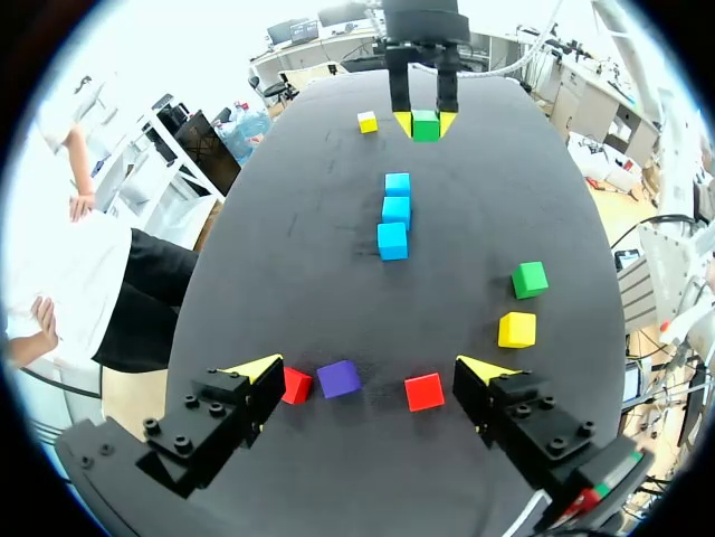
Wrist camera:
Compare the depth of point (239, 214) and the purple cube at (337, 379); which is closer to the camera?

The purple cube at (337, 379)

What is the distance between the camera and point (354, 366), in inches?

Roughly 9.0 in

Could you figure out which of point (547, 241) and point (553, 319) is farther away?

Point (547, 241)

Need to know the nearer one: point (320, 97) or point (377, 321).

Point (377, 321)

